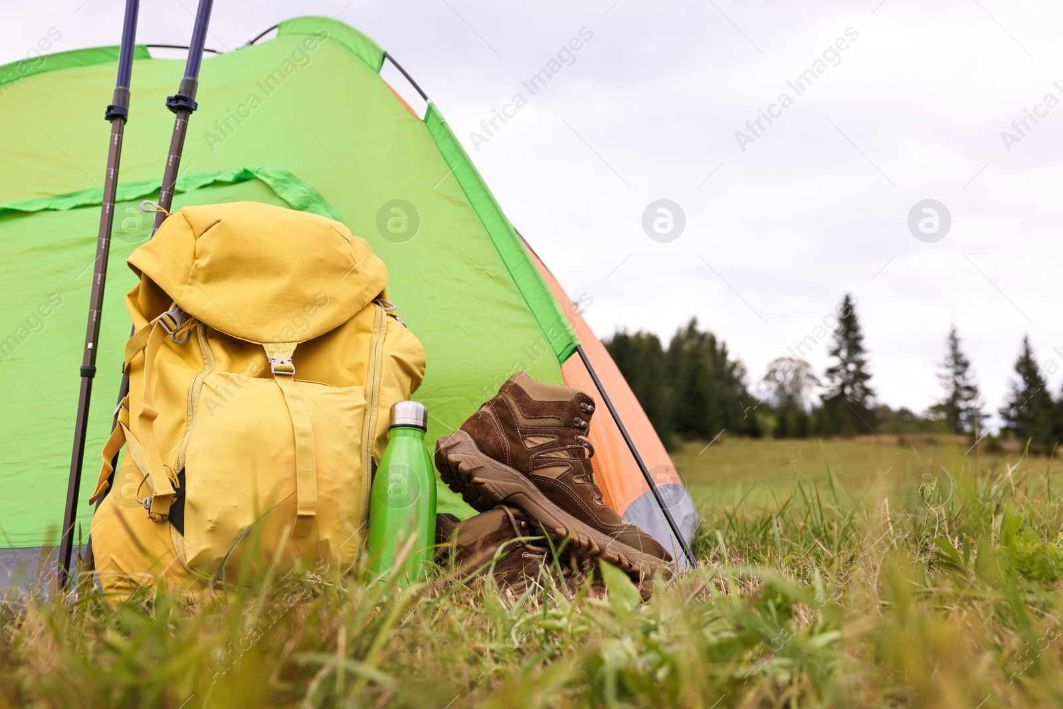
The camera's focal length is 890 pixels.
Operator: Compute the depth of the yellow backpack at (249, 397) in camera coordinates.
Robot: Approximately 105.2 cm
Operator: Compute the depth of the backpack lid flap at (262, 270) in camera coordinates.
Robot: Approximately 115.1 cm
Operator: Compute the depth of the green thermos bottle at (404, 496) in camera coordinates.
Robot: Approximately 105.7 cm
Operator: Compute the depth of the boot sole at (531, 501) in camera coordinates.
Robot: Approximately 112.9 cm
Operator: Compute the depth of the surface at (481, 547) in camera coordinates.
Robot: Approximately 107.9 cm
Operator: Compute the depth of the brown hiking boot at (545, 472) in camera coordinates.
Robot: Approximately 119.0 cm
